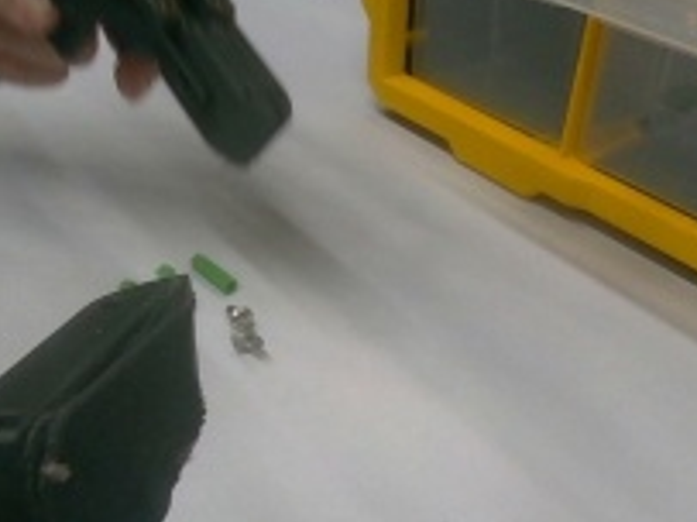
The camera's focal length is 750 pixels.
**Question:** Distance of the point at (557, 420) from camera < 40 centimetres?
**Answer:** Yes

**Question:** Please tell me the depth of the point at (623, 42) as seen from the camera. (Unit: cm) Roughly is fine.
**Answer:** Looks like 30 centimetres.

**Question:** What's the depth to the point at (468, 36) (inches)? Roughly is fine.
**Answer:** I'd say 15 inches.

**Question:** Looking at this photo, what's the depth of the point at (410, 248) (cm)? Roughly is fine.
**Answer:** It's about 32 centimetres away.

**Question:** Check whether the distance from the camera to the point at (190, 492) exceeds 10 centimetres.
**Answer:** Yes

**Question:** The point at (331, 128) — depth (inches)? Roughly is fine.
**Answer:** The depth is 17 inches.

